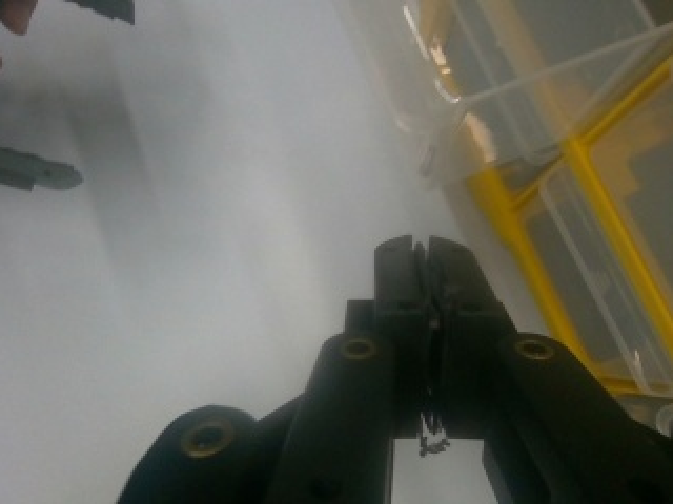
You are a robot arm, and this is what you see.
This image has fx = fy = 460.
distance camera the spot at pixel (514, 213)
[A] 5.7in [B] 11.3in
[B]
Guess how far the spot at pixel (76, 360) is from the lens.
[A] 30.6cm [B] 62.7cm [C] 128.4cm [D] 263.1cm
[A]
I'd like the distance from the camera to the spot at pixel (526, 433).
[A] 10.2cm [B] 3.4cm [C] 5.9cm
[C]
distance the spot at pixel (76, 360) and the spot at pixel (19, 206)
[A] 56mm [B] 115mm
[B]
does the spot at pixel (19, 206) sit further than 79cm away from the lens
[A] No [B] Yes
[A]
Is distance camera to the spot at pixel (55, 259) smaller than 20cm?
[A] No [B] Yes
[A]
